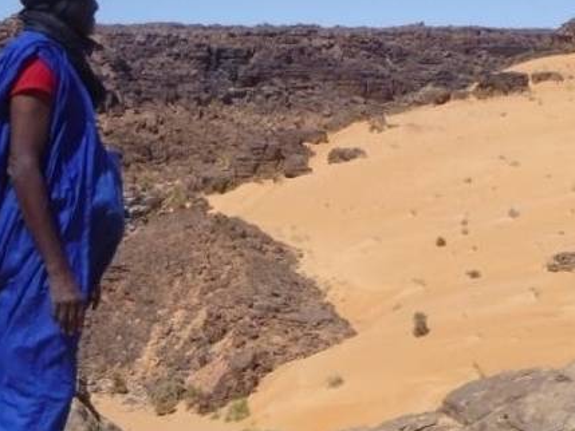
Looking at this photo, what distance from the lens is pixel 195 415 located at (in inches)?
589

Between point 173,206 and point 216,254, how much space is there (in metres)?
4.37

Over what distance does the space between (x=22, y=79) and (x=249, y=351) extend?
12.4 m

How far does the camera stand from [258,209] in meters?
22.9

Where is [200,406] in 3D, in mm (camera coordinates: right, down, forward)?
(-1057, 2293, 15063)

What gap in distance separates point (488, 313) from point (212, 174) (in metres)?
11.8

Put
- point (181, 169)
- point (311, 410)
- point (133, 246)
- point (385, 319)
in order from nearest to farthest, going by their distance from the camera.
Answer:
point (311, 410) → point (385, 319) → point (133, 246) → point (181, 169)

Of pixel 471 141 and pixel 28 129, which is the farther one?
pixel 471 141

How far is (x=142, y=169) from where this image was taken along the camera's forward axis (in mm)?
29794

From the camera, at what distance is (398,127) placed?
93.8ft

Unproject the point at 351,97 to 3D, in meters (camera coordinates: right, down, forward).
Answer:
(2.22, -4.16, 44.01)

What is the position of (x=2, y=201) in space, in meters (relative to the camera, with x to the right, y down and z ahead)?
(-0.88, -0.04, 3.82)

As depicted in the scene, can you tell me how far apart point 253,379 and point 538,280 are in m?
4.29

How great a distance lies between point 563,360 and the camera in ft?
44.9

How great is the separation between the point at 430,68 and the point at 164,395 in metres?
38.5

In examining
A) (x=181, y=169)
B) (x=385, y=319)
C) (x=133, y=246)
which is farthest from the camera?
(x=181, y=169)

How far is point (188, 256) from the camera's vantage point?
61.8ft

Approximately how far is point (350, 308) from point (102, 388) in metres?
3.72

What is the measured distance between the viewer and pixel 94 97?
161 inches

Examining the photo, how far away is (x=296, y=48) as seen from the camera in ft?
164

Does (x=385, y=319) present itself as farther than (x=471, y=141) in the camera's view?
No

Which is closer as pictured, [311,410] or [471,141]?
[311,410]

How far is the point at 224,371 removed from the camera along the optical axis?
51.0 feet
